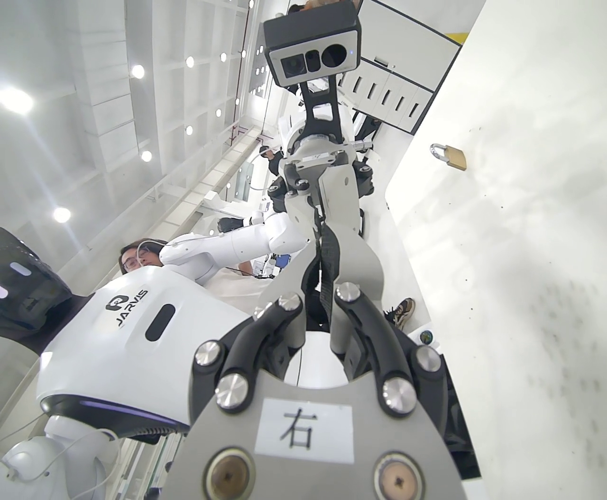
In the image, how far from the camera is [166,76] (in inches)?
151.41

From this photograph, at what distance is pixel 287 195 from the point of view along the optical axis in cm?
19.3

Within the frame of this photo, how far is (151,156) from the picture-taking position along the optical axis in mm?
4299

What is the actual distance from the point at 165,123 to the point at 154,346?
5277 millimetres

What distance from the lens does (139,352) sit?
0.336 m

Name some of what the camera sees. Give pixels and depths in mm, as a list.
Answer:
- lock (448, 156): 372 mm

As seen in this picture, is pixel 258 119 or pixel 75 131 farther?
pixel 258 119

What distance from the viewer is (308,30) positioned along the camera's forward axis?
0.144m

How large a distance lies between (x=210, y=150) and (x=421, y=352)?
698.1 centimetres

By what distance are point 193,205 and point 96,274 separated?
2556 mm

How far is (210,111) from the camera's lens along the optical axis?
17.839 ft

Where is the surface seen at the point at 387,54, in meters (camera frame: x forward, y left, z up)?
(1.655, -0.576, 1.359)

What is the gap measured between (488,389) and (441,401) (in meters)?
0.267

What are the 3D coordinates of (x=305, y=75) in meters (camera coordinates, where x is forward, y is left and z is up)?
(0.167, 0.004, 0.120)

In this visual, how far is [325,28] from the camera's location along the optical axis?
14.2cm

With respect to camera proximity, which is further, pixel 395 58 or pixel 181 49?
pixel 181 49

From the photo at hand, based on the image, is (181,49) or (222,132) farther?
(222,132)

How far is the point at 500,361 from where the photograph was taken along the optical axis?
23.5 cm
